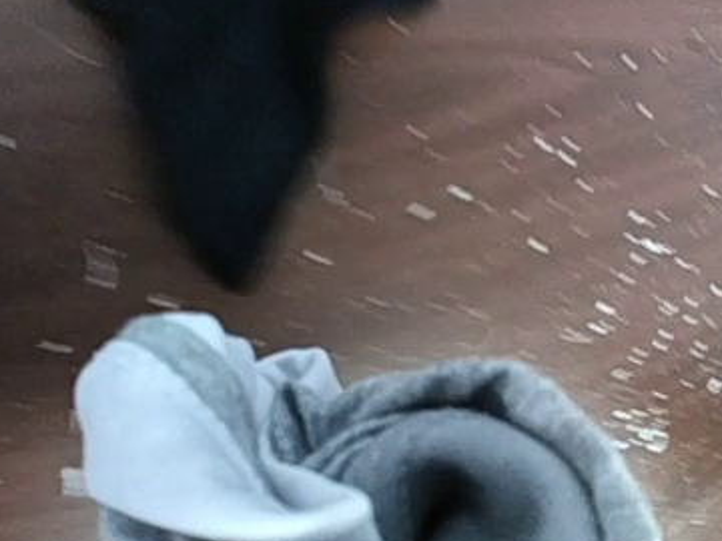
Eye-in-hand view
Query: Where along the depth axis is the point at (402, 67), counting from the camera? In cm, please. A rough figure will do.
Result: Estimated at 27cm.
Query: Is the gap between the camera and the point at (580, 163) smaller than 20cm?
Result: No.
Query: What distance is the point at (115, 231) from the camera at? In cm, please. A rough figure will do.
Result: 24cm, roughly.
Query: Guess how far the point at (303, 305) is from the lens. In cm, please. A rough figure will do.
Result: Estimated at 25cm.
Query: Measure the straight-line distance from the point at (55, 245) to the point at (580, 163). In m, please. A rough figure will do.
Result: Straight line: 0.22m.
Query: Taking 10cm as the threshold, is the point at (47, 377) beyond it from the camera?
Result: Yes.
